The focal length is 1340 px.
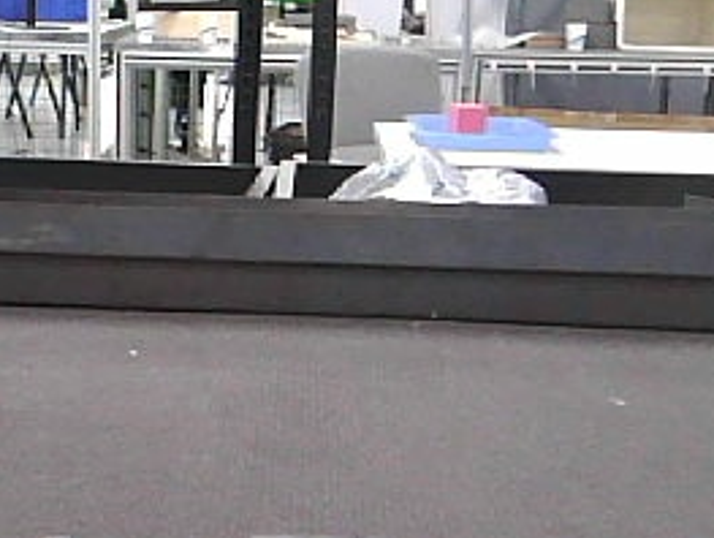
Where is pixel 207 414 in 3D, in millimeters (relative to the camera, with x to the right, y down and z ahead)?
(-83, 81, 742)

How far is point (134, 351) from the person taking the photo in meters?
0.859

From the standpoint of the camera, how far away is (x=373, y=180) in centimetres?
170.5

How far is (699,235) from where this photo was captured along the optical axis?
95.9 centimetres

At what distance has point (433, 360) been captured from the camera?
2.836 feet

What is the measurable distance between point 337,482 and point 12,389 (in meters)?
0.225

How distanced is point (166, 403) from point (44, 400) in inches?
2.75

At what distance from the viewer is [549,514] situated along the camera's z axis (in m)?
0.631

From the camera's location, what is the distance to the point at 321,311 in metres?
0.965

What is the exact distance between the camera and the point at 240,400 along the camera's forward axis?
2.529 ft

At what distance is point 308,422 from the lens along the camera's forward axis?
740 millimetres

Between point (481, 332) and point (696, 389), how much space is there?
156 mm

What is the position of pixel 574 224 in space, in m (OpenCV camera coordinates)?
(0.148, -0.031, 0.954)

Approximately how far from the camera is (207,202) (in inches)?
42.16

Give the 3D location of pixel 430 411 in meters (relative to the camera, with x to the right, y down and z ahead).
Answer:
(0.040, 0.080, 0.764)
